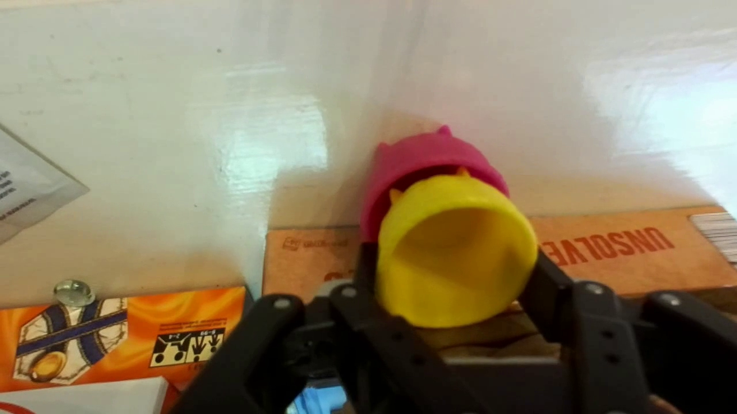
> Compute the norm of the vector from point 116,333 to the pink bowl @ 429,152.
Options: 179mm | 427mm | 277mm
179mm
> Would you say the yellow bowl @ 455,253 lies more than 80mm from where the camera is?
Options: No | Yes
Yes
> Kindly provide the distance between the yellow bowl @ 455,253 and point 490,137.
Options: 54mm | 116mm
54mm
